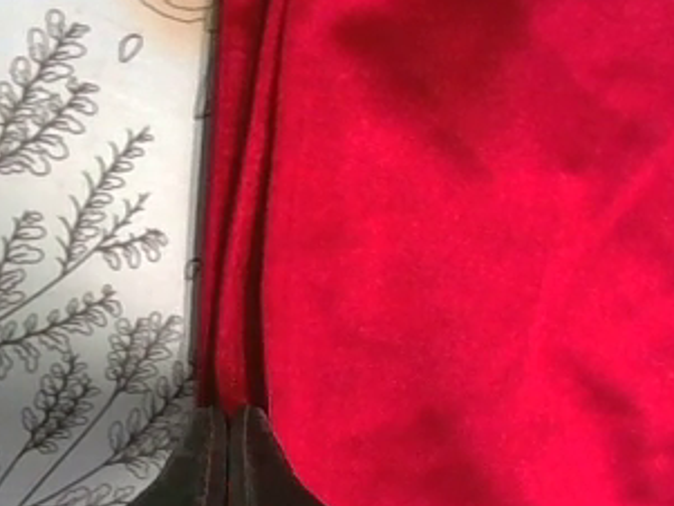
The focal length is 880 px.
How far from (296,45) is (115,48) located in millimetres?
30

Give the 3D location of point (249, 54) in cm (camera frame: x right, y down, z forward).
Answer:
(-1.4, -3.2, 14.5)

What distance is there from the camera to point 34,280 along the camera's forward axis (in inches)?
5.30

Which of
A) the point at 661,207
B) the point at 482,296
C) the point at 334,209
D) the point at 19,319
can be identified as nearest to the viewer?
the point at 19,319

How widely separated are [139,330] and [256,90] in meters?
0.044

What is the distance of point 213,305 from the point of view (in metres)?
0.150

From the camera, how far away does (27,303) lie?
134mm

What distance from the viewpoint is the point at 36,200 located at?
13.3 cm

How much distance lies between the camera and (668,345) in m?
0.213

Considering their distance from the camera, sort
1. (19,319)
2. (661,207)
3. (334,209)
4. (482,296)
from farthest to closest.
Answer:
(661,207), (482,296), (334,209), (19,319)

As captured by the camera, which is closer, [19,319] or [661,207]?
[19,319]

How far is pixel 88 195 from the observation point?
0.137 m

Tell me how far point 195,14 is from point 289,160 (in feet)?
0.093

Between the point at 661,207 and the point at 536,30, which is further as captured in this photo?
the point at 661,207

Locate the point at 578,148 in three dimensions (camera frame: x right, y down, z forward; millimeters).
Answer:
(48, -21, 185)

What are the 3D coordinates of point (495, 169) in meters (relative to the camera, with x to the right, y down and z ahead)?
(0.030, -0.016, 0.175)

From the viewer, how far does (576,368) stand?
0.653ft

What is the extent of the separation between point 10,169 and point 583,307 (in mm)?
124

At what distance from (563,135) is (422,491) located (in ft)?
0.252

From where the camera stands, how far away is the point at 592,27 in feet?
0.595

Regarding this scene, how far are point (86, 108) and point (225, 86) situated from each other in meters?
0.023

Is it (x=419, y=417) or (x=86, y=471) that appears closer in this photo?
(x=86, y=471)

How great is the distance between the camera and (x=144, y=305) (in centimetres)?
14.5
